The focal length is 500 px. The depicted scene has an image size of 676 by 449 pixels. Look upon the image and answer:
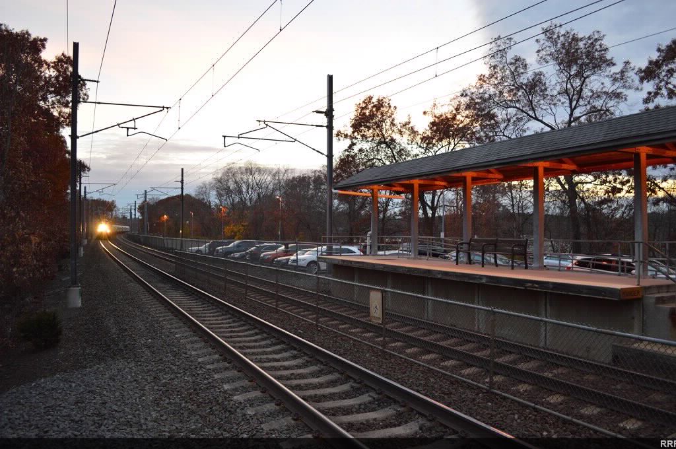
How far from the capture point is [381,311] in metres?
9.41

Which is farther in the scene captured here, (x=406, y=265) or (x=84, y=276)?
(x=84, y=276)

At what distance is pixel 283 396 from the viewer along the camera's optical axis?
6.94 meters

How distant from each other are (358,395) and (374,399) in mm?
324

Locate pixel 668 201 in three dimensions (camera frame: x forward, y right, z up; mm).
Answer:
(27203, 17814, 1228)

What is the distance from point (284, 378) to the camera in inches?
319

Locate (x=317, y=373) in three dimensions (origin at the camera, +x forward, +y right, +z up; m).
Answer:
(8.31, -0.33, -2.45)

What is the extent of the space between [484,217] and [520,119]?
17129 millimetres

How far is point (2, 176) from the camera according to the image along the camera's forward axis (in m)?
14.4

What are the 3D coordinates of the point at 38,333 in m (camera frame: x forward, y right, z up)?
(11.34, -6.73, -2.45)

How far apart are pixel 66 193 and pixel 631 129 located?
3566 cm

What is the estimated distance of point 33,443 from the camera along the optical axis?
18.4 ft

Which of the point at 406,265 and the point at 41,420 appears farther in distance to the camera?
the point at 406,265

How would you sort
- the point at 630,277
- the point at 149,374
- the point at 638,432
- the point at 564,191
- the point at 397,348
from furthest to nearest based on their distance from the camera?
the point at 564,191 → the point at 630,277 → the point at 397,348 → the point at 149,374 → the point at 638,432

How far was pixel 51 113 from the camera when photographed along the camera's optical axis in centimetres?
2622

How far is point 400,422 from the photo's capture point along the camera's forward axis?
616 cm

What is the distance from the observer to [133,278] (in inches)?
1001

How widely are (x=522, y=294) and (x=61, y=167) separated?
28194 mm

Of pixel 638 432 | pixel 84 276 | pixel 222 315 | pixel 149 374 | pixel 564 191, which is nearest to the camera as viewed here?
pixel 638 432

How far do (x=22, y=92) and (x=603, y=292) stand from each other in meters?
17.7

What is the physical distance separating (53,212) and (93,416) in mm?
25587

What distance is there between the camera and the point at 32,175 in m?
15.3
